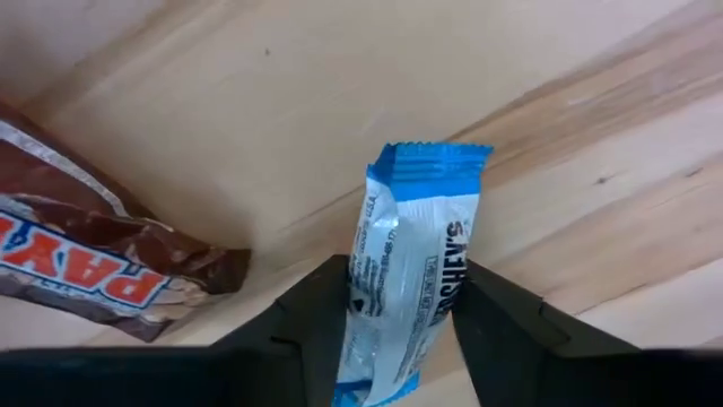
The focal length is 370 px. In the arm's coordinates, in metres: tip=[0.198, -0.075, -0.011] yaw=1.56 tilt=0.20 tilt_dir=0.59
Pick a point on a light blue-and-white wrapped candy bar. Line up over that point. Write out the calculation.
Light blue-and-white wrapped candy bar: pixel (409, 266)
Spot straight below the gripper: (398, 270)
Error right in the image ≈ -0.002 m
Error up in the image ≈ 0.019 m
Image right, in the arm's axes = (cos(yaw), sin(yaw)) = (cos(1.56), sin(1.56)) = (0.011, 1.000)
Image up, in the arm's axes = (-sin(yaw), cos(yaw)) = (-1.000, 0.011)
Move = error right × image right + error up × image up = -0.002 × (0.011, 1.000) + 0.019 × (-1.000, 0.011) = (-0.019, -0.002) m
New position = tip + move = (0.198, -0.075) + (-0.019, -0.002) = (0.179, -0.077) m
Length of the move = √((-0.019)² + (-0.002)²) = 0.019 m
Already lined up (within 0.02 m)? 0.019 < 0.02, so yes
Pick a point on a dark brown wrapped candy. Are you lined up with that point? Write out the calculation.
Dark brown wrapped candy: pixel (97, 266)
Spot straight below the gripper: (398, 270)
Error right in the image ≈ -0.069 m
Error up in the image ≈ 0.022 m
Image right, in the arm's axes = (cos(yaw), sin(yaw)) = (cos(1.56), sin(1.56)) = (0.011, 1.000)
Image up, in the arm's axes = (-sin(yaw), cos(yaw)) = (-1.000, 0.011)
Move = error right × image right + error up × image up = -0.069 × (0.011, 1.000) + 0.022 × (-1.000, 0.011) = (-0.023, -0.069) m
New position = tip + move = (0.198, -0.075) + (-0.023, -0.069) = (0.175, -0.144) m
Length of the move = √((-0.023)² + (-0.069)²) = 0.073 m
Lined up (within 0.02 m)? 0.073 ≥ 0.02, so no
